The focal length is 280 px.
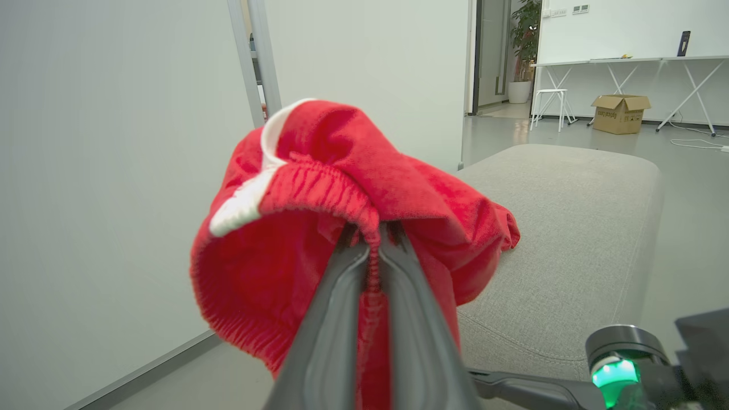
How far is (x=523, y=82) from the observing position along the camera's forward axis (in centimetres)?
466.0

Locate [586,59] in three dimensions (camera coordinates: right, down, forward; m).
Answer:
(2.397, -1.483, 2.906)

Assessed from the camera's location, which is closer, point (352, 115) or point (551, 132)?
point (352, 115)

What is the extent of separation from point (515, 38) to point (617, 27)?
2224 mm

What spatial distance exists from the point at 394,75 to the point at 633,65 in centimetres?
311.3

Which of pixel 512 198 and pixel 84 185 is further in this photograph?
pixel 512 198

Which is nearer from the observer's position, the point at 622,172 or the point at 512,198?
the point at 512,198

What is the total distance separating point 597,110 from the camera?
8.665 feet

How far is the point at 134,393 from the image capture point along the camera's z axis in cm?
65.2

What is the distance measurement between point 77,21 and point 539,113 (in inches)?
159.54

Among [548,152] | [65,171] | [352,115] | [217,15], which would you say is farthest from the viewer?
[548,152]

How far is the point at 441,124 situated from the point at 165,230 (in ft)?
3.571

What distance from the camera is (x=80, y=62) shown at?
1.512ft

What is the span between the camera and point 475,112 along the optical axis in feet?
14.320

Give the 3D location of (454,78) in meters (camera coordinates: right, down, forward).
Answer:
(0.403, -0.528, 1.236)

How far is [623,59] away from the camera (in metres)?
2.578

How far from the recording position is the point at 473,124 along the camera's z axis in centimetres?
366.7

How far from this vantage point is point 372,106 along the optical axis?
37.46 inches

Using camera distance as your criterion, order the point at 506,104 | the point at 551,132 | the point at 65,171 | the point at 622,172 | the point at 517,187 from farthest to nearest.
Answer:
1. the point at 506,104
2. the point at 551,132
3. the point at 622,172
4. the point at 517,187
5. the point at 65,171

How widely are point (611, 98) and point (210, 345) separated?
3433mm

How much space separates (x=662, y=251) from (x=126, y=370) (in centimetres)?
166.7

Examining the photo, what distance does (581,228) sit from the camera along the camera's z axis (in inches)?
21.60

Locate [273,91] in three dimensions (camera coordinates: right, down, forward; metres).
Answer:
(-0.234, -0.272, 0.715)
